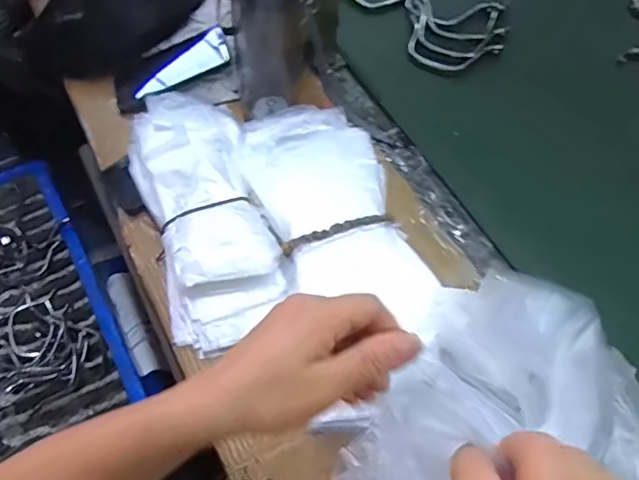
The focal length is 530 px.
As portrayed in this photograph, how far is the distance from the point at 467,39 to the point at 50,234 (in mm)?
682

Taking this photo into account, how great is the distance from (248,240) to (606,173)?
16.99 inches

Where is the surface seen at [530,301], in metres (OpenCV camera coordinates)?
(0.139, 0.043, 0.373)

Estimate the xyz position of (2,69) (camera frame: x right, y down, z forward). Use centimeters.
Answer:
(-58.5, -31.4, 94.2)

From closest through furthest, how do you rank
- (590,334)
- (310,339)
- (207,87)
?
(310,339) < (590,334) < (207,87)

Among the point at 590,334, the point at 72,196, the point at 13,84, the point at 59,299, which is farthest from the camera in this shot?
the point at 72,196

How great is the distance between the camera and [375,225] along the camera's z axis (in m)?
0.550

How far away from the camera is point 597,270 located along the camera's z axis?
670 mm

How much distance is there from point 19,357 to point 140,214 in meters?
0.315

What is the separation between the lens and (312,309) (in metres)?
0.302

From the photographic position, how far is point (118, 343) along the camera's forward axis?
733mm

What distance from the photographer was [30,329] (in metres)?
0.748

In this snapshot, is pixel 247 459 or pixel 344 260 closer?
pixel 247 459

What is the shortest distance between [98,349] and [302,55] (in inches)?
19.54

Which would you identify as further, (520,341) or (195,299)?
(195,299)

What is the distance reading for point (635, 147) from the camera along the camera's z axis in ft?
2.221

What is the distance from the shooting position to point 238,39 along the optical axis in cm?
64.3

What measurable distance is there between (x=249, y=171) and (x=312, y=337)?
1.104 ft

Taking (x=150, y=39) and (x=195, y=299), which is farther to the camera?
(x=150, y=39)

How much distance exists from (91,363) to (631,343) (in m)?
0.695

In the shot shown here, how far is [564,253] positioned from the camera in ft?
2.244

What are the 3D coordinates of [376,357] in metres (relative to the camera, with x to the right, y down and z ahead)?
(0.029, 0.064, 0.284)

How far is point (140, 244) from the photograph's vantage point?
593 millimetres
